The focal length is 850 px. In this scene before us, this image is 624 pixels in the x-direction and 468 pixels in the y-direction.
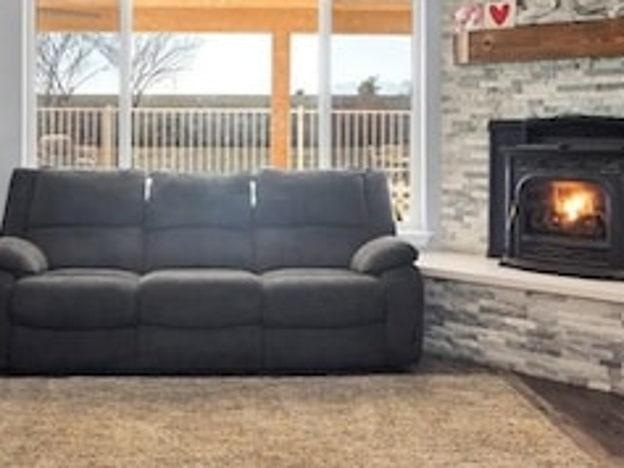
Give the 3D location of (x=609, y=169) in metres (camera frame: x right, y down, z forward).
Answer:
(1.48, -0.34, 4.47)

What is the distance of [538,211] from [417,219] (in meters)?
0.86

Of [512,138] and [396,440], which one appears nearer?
[396,440]

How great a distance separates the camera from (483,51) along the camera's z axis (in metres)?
4.80

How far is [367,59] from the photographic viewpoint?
529 cm

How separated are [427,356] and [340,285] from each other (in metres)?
0.78

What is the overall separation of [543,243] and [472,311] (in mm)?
521

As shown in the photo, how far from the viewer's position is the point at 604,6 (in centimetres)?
448

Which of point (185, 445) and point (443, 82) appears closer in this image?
point (185, 445)

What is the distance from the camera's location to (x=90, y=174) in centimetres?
473

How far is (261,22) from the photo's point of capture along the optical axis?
17.3 feet

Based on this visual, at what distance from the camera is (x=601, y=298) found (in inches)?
166

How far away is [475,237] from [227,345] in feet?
5.56

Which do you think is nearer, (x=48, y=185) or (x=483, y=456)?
(x=483, y=456)

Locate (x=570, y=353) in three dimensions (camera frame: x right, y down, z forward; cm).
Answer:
(122, 56, 434)

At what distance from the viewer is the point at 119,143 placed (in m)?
5.17

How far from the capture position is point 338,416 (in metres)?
3.65

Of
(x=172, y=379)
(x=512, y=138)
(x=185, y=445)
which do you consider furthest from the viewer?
(x=512, y=138)

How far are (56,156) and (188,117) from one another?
2.80ft

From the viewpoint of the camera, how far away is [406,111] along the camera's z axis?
532cm

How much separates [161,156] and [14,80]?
1009mm

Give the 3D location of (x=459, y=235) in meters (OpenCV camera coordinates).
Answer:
(0.85, -0.01, 5.17)

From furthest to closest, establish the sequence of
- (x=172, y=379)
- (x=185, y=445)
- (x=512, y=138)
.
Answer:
(x=512, y=138)
(x=172, y=379)
(x=185, y=445)
